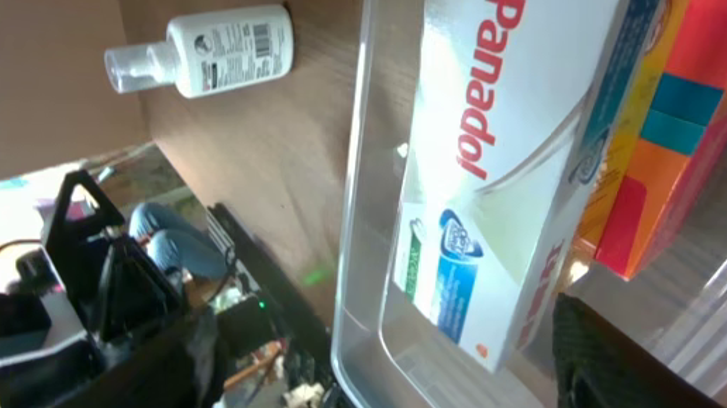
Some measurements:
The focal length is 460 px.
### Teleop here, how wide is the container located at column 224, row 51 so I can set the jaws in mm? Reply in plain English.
Approximately 58 millimeters.

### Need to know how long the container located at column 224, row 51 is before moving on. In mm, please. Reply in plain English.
Best guess, 140 millimeters.

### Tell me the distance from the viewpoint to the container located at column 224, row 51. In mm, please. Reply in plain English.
Around 351 millimeters.

